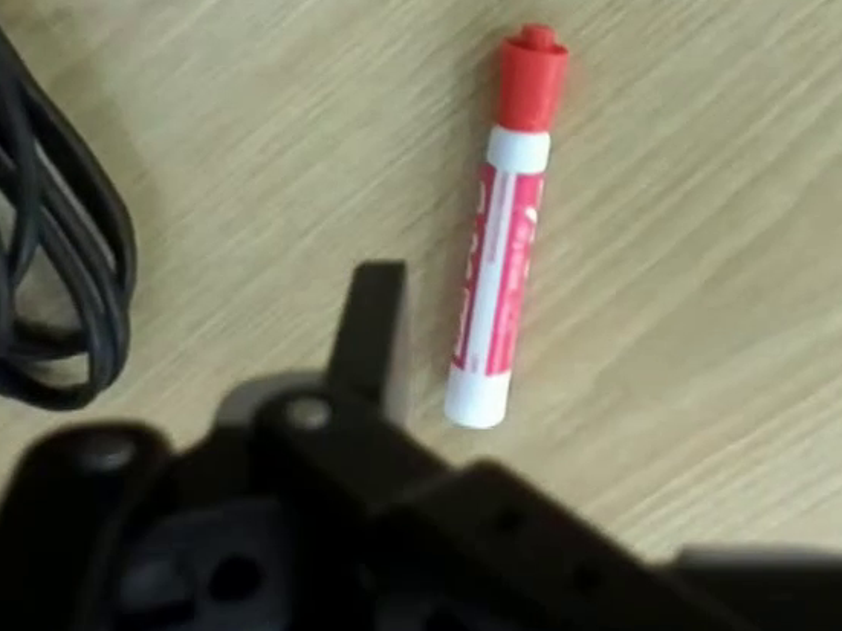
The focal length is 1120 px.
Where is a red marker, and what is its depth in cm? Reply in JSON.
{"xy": [531, 52], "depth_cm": 29.6}
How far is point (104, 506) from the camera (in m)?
0.099
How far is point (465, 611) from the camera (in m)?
0.086
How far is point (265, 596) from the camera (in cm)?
11.6
